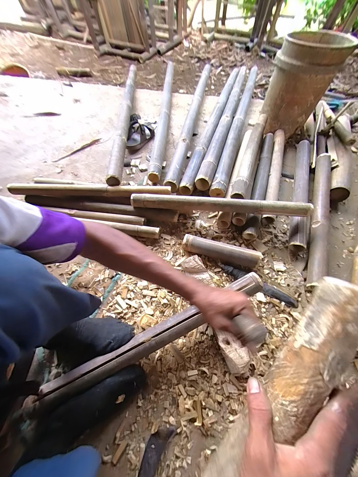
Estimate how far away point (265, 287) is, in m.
0.55
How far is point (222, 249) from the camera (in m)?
0.57
